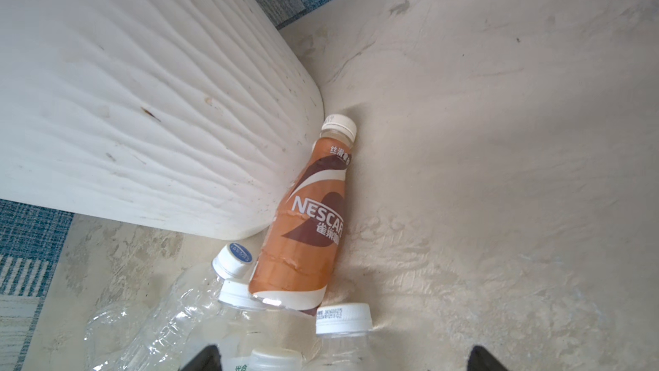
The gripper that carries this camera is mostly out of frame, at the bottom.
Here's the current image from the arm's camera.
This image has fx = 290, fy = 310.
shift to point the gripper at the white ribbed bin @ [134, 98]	left 5 inches and up 3 inches
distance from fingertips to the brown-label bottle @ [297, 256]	5 inches
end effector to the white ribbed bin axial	4 inches
